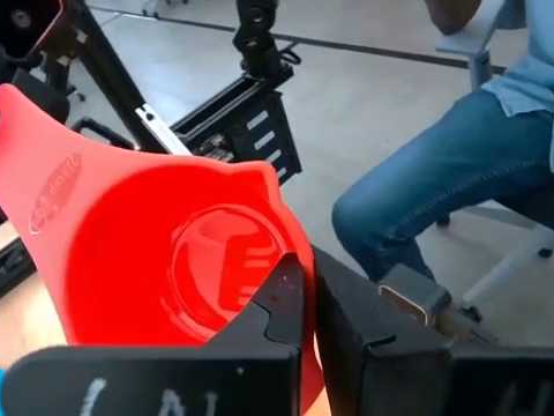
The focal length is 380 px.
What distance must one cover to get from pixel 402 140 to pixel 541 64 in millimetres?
1141

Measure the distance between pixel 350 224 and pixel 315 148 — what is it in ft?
3.879

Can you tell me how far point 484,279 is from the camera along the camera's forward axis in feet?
3.542

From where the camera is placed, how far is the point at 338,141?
1.786 meters

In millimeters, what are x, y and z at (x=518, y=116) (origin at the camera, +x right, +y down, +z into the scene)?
(358, -136, 555)

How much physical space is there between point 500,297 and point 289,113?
1.402 m

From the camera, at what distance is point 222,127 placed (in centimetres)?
60.7

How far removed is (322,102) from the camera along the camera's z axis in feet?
6.780

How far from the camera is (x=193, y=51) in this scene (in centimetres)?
316.9

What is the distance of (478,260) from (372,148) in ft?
2.263

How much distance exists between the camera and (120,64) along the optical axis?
47.5cm

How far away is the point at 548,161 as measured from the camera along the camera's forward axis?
55.7 cm

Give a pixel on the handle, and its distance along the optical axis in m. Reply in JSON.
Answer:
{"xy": [9, 127], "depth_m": 0.158}

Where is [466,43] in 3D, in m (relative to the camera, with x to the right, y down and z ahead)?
(0.356, -0.308, 0.703)

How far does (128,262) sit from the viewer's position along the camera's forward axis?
12.9 centimetres

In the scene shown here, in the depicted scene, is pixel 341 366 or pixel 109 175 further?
pixel 109 175

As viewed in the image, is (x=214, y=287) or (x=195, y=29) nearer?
(x=214, y=287)

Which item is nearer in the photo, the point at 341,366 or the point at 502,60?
the point at 341,366
